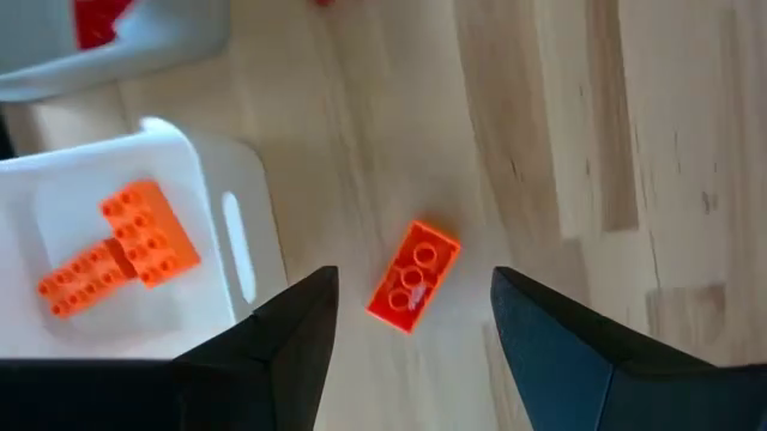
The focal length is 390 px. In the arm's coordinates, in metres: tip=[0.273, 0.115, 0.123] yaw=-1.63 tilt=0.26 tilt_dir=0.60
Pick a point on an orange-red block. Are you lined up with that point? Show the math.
Orange-red block: at (429, 250)
Spot straight below the gripper: (439, 219)
Offset right in the picture ≈ -0.005 m
Offset up in the picture ≈ -0.016 m
Picture right, in the arm's axes = (cos(yaw), sin(yaw)) = (cos(-1.63), sin(-1.63)) = (-0.059, -0.998)
Picture up, in the arm's axes = (-sin(yaw), cos(yaw)) = (0.998, -0.059)
Move = offset right × picture right + offset up × picture up = -0.005 × (-0.059, -0.998) + (-0.016) × (0.998, -0.059) = (-0.016, 0.006) m
New position = tip + move = (0.273, 0.115) + (-0.016, 0.006) = (0.257, 0.121) m
Length of the move = √((-0.016)² + 0.006²) = 0.017 m
Lined up (within 0.02 m)? 0.017 < 0.02, so yes
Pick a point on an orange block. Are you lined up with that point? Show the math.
Orange block: at (148, 229)
Spot straight below the gripper: (439, 219)
Offset right in the picture ≈ -0.180 m
Offset up in the picture ≈ -0.006 m
Picture right, in the arm's axes = (cos(yaw), sin(yaw)) = (cos(-1.63), sin(-1.63)) = (-0.059, -0.998)
Picture up, in the arm's axes = (-sin(yaw), cos(yaw)) = (0.998, -0.059)
Move = offset right × picture right + offset up × picture up = -0.180 × (-0.059, -0.998) + (-0.006) × (0.998, -0.059) = (0.005, 0.180) m
New position = tip + move = (0.273, 0.115) + (0.005, 0.180) = (0.278, 0.295) m
Length of the move = √(0.005² + 0.180²) = 0.180 m
Lined up (within 0.02 m)? 0.180 ≥ 0.02, so no
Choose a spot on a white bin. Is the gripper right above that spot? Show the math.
White bin: at (148, 323)
Spot straight below the gripper: (439, 219)
Offset right in the picture ≈ -0.207 m
Offset up in the picture ≈ -0.078 m
Picture right, in the arm's axes = (cos(yaw), sin(yaw)) = (cos(-1.63), sin(-1.63)) = (-0.059, -0.998)
Picture up, in the arm's axes = (-sin(yaw), cos(yaw)) = (0.998, -0.059)
Move = offset right × picture right + offset up × picture up = -0.207 × (-0.059, -0.998) + (-0.078) × (0.998, -0.059) = (-0.066, 0.211) m
New position = tip + move = (0.273, 0.115) + (-0.066, 0.211) = (0.207, 0.326) m
Length of the move = √((-0.066)² + 0.211²) = 0.221 m
Lined up (within 0.02 m)? 0.221 ≥ 0.02, so no
